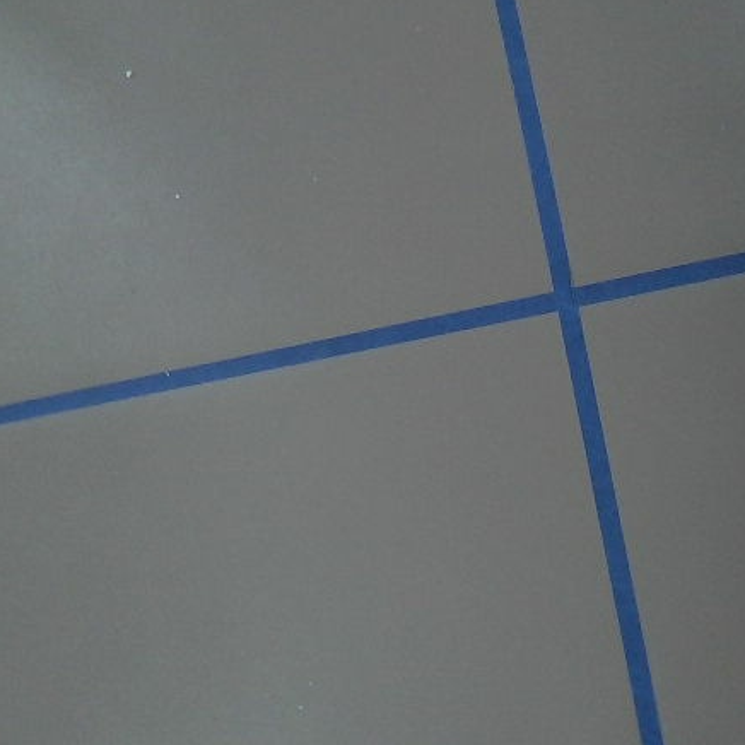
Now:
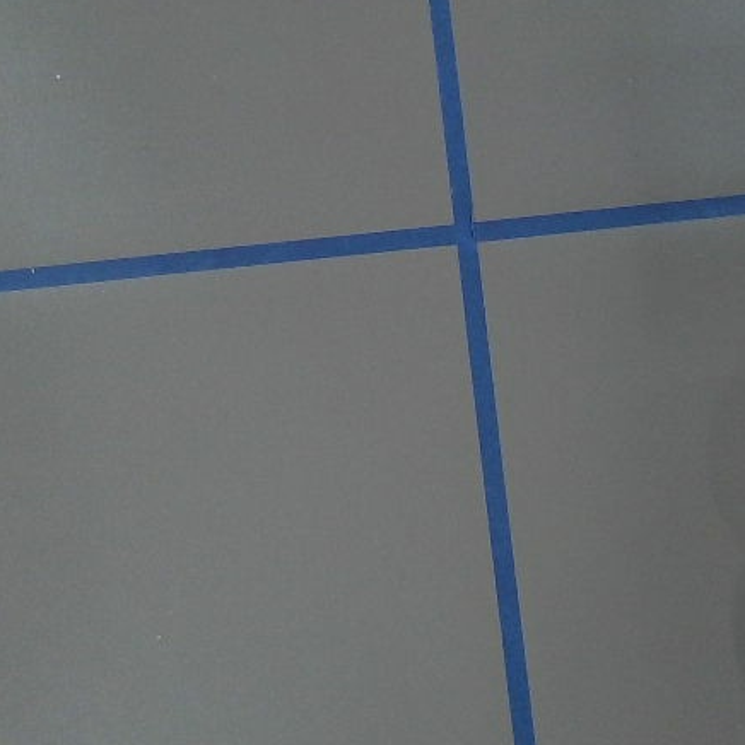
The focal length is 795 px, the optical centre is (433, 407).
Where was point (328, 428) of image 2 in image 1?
[447, 501]
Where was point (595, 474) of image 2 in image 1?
[719, 530]
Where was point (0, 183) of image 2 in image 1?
[135, 297]
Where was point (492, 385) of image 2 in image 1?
[605, 447]
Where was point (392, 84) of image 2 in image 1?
[481, 162]
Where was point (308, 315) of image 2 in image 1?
[419, 393]
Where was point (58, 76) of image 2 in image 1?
[177, 193]
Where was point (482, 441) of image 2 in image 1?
[599, 505]
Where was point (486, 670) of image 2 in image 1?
[622, 735]
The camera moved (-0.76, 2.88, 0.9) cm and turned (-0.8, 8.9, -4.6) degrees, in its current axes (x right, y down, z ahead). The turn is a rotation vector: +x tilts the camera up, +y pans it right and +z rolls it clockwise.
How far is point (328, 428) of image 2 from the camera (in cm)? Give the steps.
In image 1: (447, 501)
Lens distortion: small
Without the rotation = (447, 501) rotated by (0.8, -8.9, 4.6) degrees = (316, 486)
Shift in y = 486 − 428 = 58 px
Pixels from centre = 486 − 407 = 79 px
Depth = (focal length × move down − pixels from centre × move ahead) ÷ shift = (795 × 2.88 − 79 × 0.9) ÷ 58 = (2289.6 − 71.1) ÷ 58 = 2218.5 ÷ 58 = 38.2 cm
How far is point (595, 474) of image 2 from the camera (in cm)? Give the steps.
In image 1: (719, 530)
Lens distortion: small
Without the rotation = (719, 530) rotated by (0.8, -8.9, 4.6) degrees = (576, 531)
Shift in y = 531 − 474 = 57 px
Pixels from centre = 531 − 407 = 124 px
Depth = (focal length × move down − pixels from centre × move ahead) ÷ shift = (795 × 2.88 − 124 × 0.9) ÷ 57 = (2289.6 − 111.6) ÷ 57 = 2178 ÷ 57 = 38.2 cm
